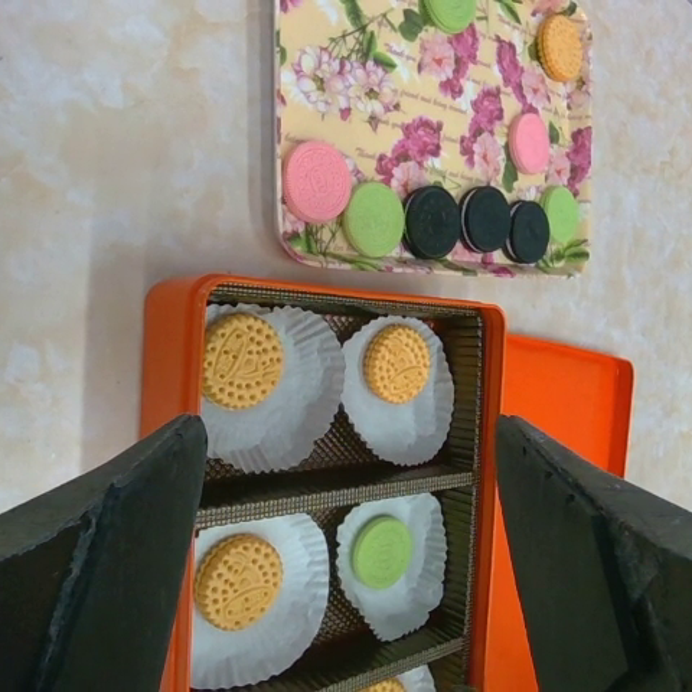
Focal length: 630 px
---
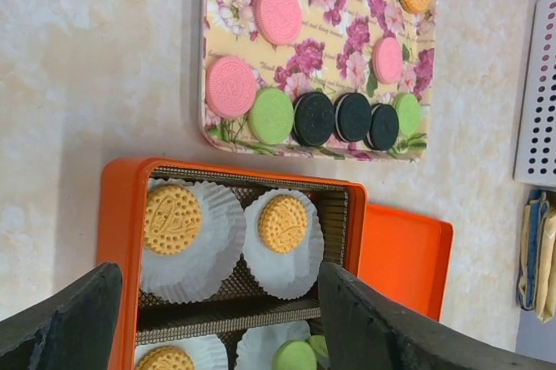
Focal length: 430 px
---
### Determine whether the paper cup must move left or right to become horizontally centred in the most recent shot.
right

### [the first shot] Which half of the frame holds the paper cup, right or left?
left

